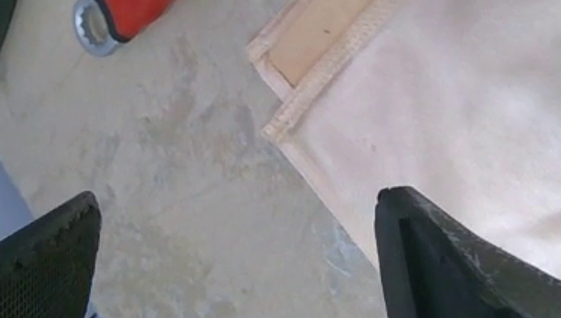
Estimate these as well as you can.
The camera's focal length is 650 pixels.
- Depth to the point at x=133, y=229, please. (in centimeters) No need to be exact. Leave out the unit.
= 36
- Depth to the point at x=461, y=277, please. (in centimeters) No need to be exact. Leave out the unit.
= 10
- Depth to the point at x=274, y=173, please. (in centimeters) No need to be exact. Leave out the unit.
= 28
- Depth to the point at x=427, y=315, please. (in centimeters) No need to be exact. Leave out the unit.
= 12
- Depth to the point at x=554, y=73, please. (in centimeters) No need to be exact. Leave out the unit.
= 19
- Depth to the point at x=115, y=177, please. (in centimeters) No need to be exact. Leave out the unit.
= 36
